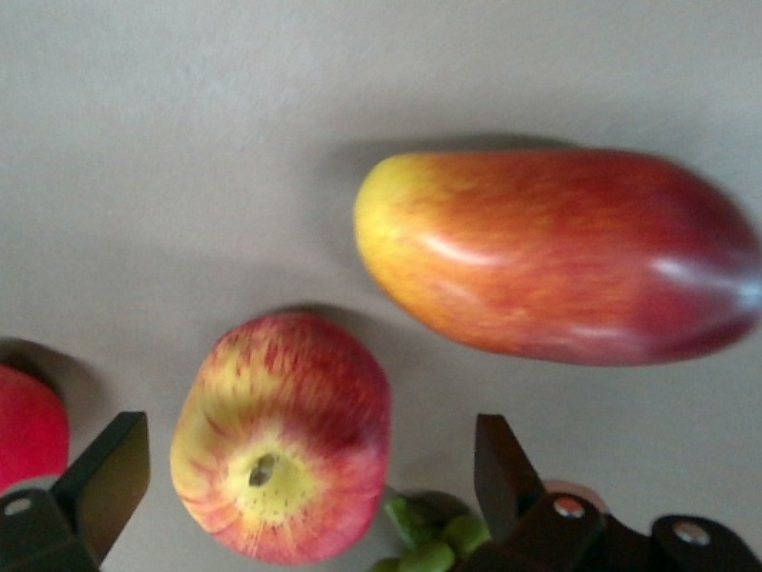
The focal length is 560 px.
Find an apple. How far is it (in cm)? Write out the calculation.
Location: (282, 456)
Endpoints: (187, 400), (386, 475)
Size in the image = √((386 − 187)² + (475 − 400)²) = 213 px
Physical size ≈ 6.4 cm
Depth = focal length × physical size / size in the image = 560 × 6.4 / 213 = 16.8 cm
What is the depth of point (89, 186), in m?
0.209
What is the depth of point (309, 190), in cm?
20.2
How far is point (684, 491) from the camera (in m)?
0.216
